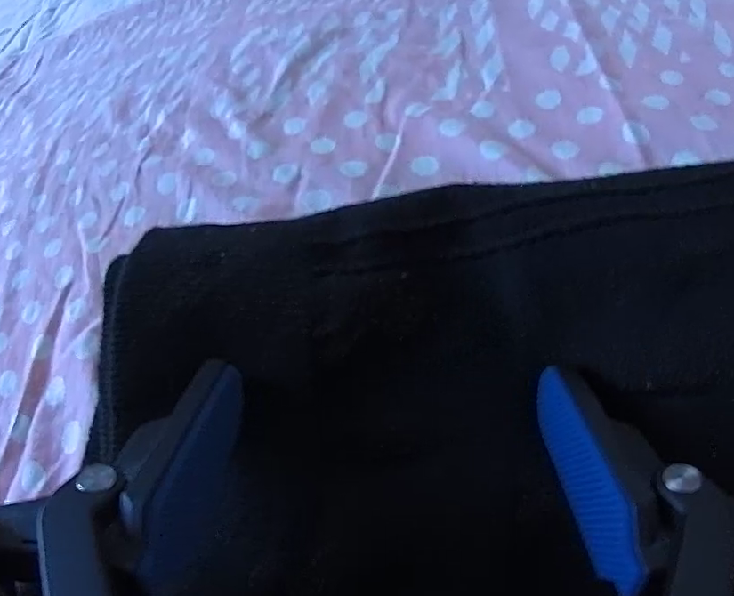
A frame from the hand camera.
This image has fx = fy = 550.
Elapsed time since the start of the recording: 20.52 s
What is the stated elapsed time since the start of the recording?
20.52 s
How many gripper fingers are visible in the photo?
Two gripper fingers are visible.
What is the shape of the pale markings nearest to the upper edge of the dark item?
The markings are rounded, like dots.
Quick sanity check: the spot at (199, 357) more than 28 centimetres out from the camera? Return a boolean.
False
Which is nearer in depth, the bed seen at (315, 51) or the spot seen at (582, 264)?
The spot seen at (582, 264).
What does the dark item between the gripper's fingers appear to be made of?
It appears to be made of fabric.
Tell me how far it is between the spot seen at (582, 264) and the bed seen at (315, 51). Round it. Write numbers in words.
Seventeen centimetres.
